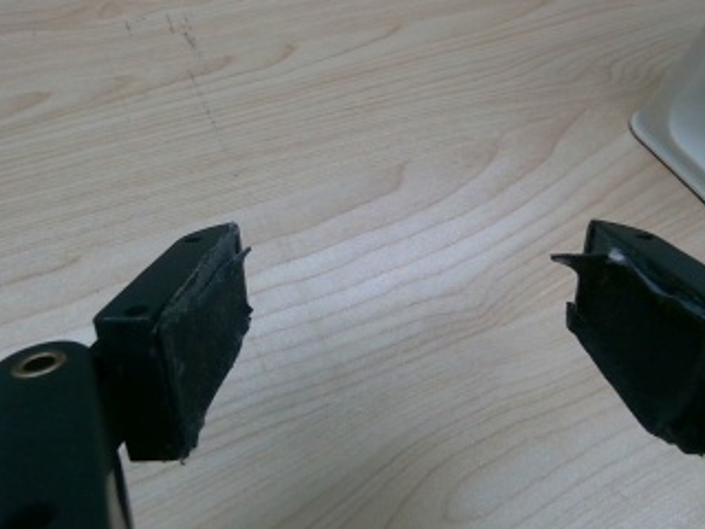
* **the spot at column 472, row 307 camera distance:** 18 cm
* **estimated depth of the spot at column 245, row 463:** 14 cm
* **distance camera to the spot at column 25, row 318:** 17 cm
* **which farther the spot at column 84, row 142 or the spot at column 424, row 38:** the spot at column 424, row 38
